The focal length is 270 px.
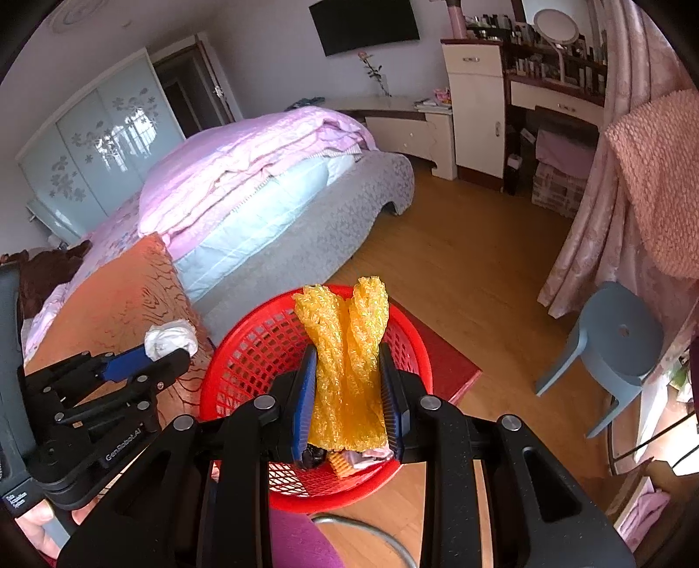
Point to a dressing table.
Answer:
[555,101]

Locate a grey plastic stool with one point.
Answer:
[616, 341]

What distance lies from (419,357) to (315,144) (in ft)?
2.960

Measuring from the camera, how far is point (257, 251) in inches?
33.62

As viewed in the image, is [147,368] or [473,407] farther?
[473,407]

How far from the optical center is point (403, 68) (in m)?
1.318

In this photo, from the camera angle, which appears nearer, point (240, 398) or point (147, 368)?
point (147, 368)

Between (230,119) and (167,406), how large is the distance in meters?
4.086

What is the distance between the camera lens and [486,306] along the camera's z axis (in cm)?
79.3

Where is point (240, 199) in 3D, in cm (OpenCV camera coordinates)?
(-33.5, -27.8, 76.6)

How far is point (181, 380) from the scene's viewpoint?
22.2 centimetres

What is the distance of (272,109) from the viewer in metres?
2.749

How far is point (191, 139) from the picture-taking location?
1608 mm

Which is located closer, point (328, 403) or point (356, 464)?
point (328, 403)

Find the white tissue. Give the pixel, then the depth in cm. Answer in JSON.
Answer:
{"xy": [170, 341], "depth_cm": 15.1}

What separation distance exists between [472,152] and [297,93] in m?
2.098

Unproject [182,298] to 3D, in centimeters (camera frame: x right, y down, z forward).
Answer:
(-28.0, 1.8, 39.9)

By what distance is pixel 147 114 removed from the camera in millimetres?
2171

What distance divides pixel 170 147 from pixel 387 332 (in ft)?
12.655

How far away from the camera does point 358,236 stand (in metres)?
1.039
